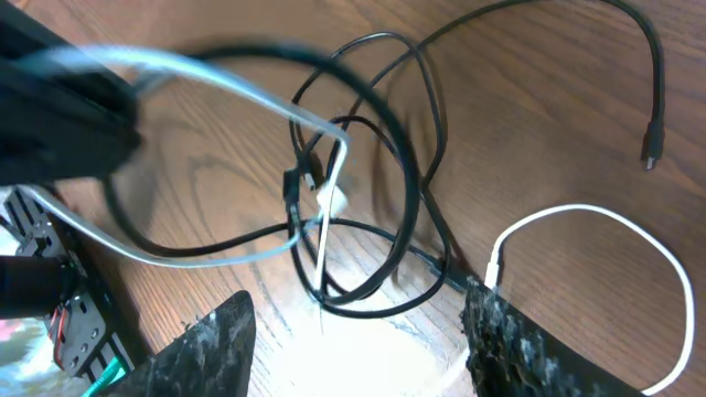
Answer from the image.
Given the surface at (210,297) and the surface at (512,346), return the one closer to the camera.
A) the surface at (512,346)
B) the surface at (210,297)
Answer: A)
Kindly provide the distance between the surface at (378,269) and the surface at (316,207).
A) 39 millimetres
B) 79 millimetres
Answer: B)
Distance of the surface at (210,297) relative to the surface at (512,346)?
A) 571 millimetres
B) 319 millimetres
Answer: B)
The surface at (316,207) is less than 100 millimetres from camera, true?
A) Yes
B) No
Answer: B)
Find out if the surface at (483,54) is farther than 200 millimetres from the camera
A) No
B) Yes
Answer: B)
